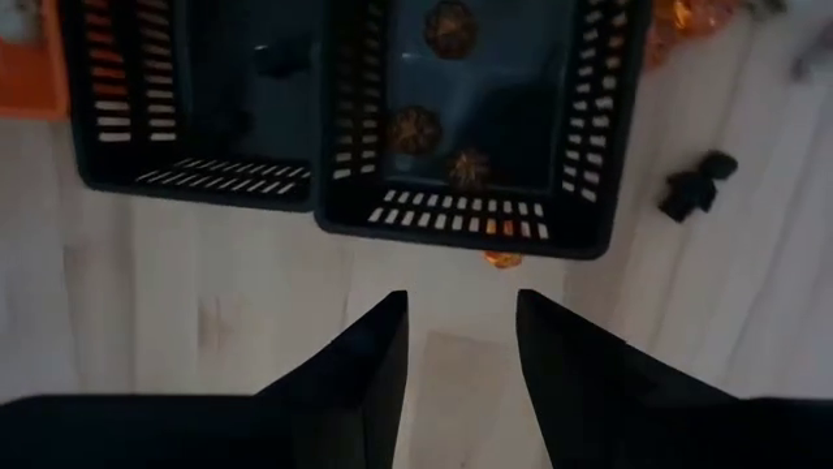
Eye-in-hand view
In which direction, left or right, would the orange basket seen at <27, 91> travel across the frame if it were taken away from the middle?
Left.
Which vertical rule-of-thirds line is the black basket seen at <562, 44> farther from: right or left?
Left.
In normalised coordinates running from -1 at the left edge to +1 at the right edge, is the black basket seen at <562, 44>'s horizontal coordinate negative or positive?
Positive.
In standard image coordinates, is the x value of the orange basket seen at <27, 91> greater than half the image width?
No.
